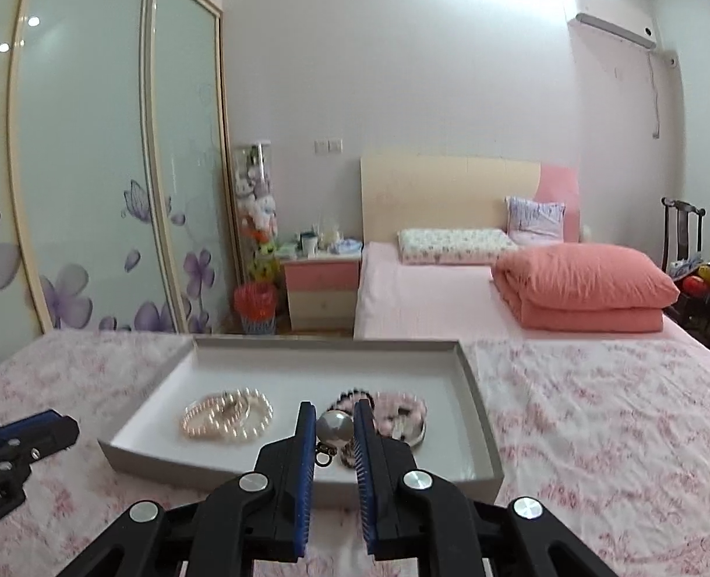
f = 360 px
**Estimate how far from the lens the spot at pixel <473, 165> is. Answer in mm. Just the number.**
2091

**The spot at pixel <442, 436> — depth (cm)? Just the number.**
28.8

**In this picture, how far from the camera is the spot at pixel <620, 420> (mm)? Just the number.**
274

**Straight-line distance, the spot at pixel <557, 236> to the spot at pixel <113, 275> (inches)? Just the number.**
94.2

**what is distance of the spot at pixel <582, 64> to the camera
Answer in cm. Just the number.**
181.8

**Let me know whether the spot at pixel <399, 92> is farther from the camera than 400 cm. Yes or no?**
No.

